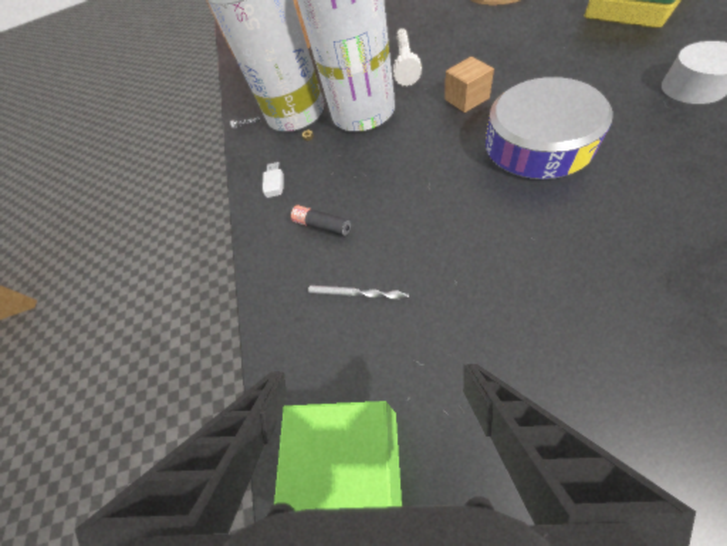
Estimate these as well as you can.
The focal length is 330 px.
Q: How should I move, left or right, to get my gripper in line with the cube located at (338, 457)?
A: Going by the photo, left.
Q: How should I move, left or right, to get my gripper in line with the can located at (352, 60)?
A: Going by the photo, left.
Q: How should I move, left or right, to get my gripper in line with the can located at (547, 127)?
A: Going by the photo, right.
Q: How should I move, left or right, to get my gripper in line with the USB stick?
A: Going by the photo, left.
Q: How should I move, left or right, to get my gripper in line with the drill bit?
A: Going by the photo, left.
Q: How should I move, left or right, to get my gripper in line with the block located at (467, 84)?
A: Going by the photo, right.
